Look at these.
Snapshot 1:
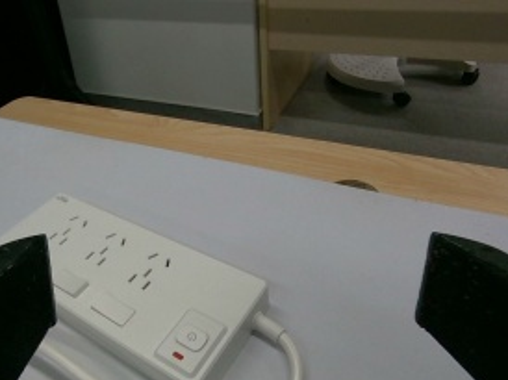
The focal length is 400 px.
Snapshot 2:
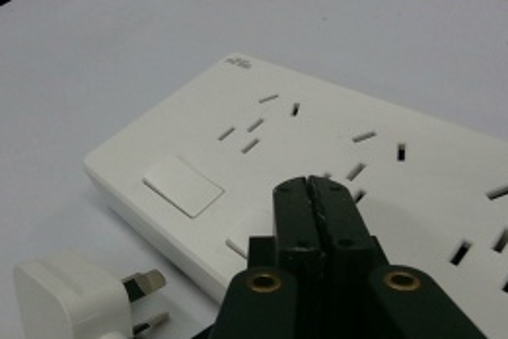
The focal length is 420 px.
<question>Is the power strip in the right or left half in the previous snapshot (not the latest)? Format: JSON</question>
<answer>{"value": "left"}</answer>
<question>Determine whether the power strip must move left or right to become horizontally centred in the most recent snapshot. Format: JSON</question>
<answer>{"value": "left"}</answer>
